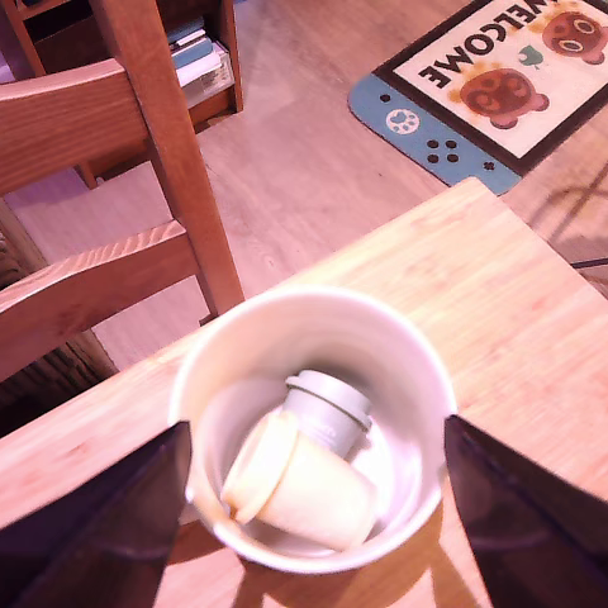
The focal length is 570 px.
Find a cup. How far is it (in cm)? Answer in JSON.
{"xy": [343, 335], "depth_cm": 19.2}
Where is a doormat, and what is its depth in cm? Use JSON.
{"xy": [481, 98], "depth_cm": 135.5}
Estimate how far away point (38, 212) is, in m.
1.210
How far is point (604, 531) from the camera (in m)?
0.078
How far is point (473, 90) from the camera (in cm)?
136.6
